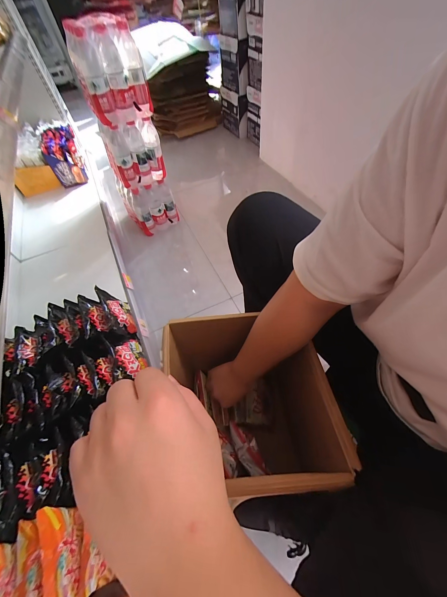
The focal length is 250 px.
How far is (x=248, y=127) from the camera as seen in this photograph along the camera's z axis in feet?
4.910

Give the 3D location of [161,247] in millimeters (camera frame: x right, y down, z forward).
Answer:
(-283, -233, 1138)

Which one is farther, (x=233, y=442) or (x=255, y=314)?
(x=233, y=442)

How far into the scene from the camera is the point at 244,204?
0.471 metres

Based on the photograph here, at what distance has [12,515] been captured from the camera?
1.384 feet

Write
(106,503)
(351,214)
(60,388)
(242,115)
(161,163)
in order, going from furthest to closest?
(242,115) > (161,163) > (60,388) > (351,214) > (106,503)

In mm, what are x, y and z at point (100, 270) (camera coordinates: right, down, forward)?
(-429, -98, 866)

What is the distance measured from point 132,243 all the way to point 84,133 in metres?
0.974

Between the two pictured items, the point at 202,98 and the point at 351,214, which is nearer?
the point at 351,214

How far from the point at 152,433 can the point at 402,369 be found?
0.280 m

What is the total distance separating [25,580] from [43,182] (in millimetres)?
1316

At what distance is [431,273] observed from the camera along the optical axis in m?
0.206

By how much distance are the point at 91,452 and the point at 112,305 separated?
582 mm

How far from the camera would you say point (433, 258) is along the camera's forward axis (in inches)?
8.01

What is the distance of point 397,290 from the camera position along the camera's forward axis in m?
0.245

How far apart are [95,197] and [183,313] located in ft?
2.474

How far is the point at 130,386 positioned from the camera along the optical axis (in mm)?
187

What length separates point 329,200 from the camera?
1.191 meters

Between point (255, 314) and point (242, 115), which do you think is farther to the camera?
point (242, 115)

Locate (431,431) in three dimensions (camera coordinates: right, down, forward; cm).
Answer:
(25.9, 16.5, 30.4)

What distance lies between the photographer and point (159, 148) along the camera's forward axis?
93.4 cm

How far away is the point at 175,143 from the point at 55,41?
4.437ft

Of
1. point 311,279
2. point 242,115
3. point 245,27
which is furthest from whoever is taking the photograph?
point 242,115
